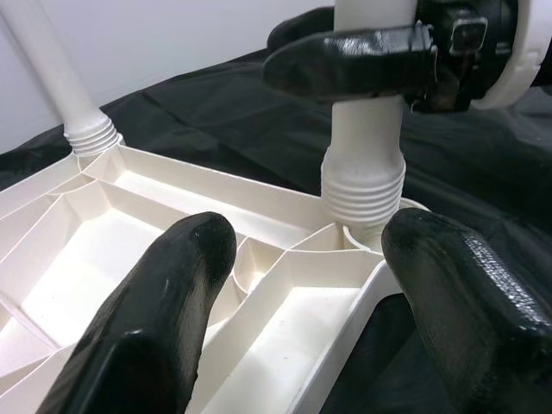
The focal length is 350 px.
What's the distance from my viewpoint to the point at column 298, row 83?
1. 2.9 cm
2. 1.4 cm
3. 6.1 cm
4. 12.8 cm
4. 12.8 cm
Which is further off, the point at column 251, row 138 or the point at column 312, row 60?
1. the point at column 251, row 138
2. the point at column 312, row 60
1. the point at column 251, row 138
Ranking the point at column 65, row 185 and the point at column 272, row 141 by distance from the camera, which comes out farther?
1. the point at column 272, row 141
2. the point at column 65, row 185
1. the point at column 272, row 141
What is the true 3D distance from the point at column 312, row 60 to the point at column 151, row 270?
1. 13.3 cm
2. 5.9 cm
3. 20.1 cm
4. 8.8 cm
4. 8.8 cm
